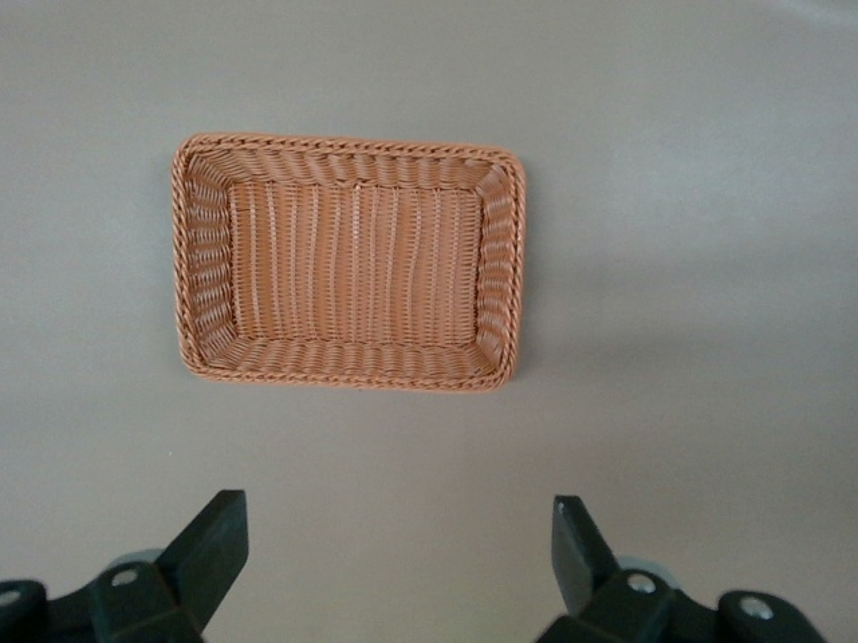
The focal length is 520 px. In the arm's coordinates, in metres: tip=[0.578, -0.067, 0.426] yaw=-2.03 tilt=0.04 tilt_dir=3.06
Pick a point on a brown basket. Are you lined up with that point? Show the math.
Brown basket: at (343, 261)
Where the gripper would land: (419, 336)
Error right in the picture ≈ -0.081 m
Error up in the picture ≈ 0.086 m
Picture right, in the arm's axes = (cos(yaw), sin(yaw)) = (cos(-2.03), sin(-2.03)) = (-0.443, -0.896)
Picture up, in the arm's axes = (-sin(yaw), cos(yaw)) = (0.896, -0.443)
Move = error right × picture right + error up × picture up = -0.081 × (-0.443, -0.896) + 0.086 × (0.896, -0.443) = (0.113, 0.034) m
Goal = tip + move = (0.578, -0.067) + (0.113, 0.034) = (0.691, -0.033) m
Length of the move = √(0.113² + 0.034²) = 0.118 m
Lined up (within 0.02 m)? 0.118 ≥ 0.02, so no
